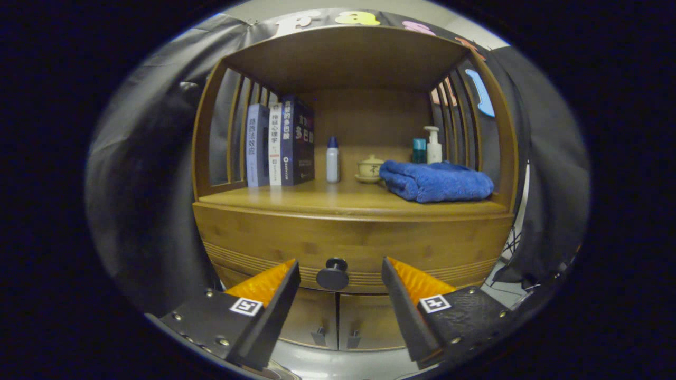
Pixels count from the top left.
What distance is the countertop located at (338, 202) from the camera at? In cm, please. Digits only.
23.6
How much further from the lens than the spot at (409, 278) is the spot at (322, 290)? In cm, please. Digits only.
12.2
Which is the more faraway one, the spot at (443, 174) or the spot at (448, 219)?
spot at (443, 174)
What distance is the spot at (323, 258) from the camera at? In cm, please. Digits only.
21.2
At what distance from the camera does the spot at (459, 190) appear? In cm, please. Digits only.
20.9
